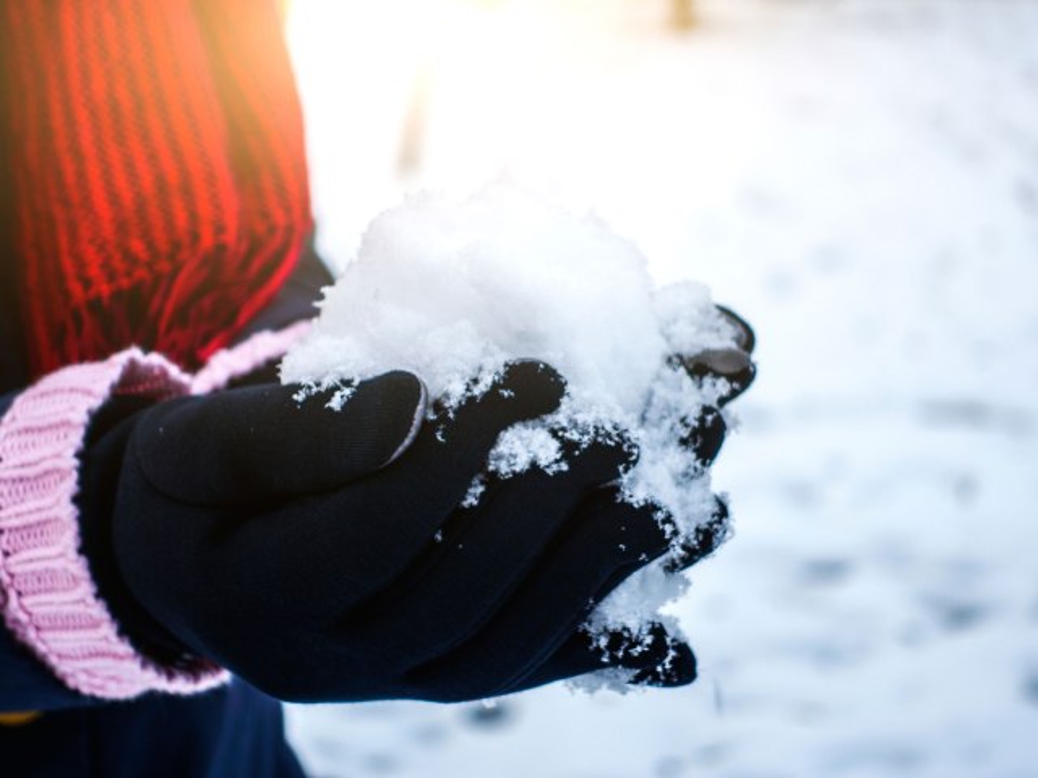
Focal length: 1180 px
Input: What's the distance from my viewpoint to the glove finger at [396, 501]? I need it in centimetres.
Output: 27.3 centimetres
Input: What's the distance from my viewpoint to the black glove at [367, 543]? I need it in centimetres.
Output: 27.2 centimetres
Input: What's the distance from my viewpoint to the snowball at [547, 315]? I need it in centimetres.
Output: 30.1 centimetres
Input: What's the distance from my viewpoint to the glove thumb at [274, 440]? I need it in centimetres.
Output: 28.0 centimetres
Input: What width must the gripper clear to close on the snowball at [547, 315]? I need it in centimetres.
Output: 11.1 centimetres
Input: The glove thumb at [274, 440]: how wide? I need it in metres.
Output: 0.027 metres
